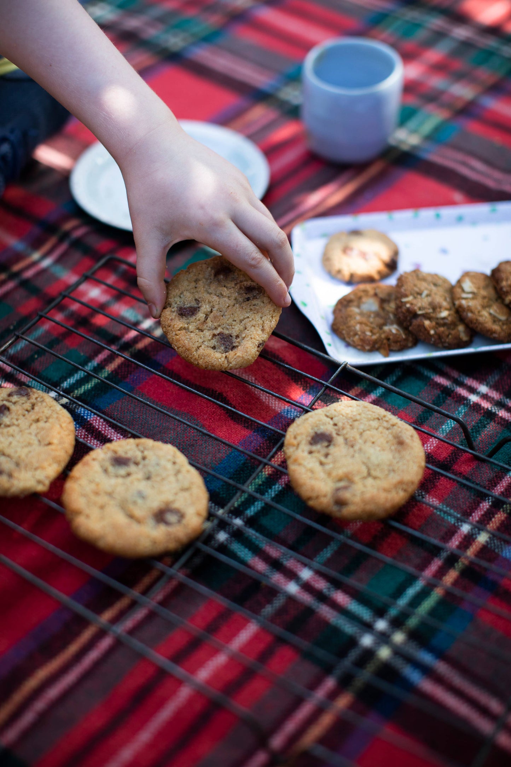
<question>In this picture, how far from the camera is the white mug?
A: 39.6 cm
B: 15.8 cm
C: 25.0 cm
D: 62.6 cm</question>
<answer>D</answer>
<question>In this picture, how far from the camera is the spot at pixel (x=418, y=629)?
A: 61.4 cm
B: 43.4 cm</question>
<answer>B</answer>
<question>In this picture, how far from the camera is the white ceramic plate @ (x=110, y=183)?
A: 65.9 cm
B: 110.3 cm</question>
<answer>A</answer>
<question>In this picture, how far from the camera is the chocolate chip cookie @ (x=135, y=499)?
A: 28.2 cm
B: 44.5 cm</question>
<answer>B</answer>
